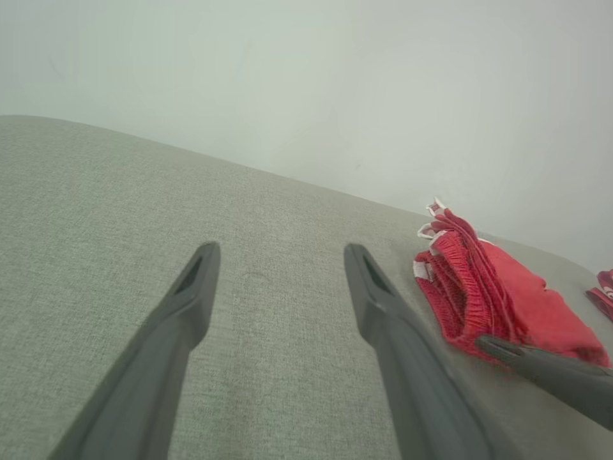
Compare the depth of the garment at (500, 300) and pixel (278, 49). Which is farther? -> Pixel (278, 49)
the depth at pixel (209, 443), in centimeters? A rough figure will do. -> 15 cm
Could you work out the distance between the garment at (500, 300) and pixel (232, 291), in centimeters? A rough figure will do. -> 21 cm
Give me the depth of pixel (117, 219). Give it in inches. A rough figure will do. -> 10 in
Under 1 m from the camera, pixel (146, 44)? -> Yes
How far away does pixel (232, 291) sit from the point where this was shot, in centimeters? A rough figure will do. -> 22 cm
